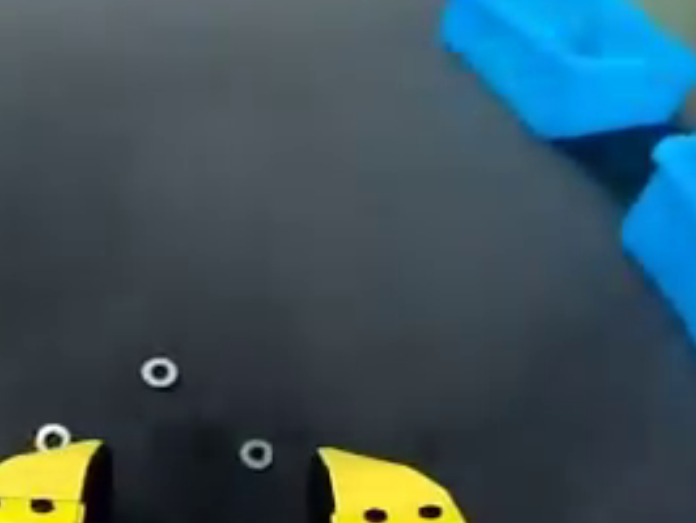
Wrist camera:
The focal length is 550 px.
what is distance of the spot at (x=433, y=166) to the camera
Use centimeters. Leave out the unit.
24.4
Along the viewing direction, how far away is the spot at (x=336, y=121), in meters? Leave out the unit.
0.250
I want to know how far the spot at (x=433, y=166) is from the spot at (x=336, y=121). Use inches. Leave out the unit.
1.9
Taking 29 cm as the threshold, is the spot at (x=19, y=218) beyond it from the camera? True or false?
False.
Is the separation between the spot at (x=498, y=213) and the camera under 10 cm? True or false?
False.
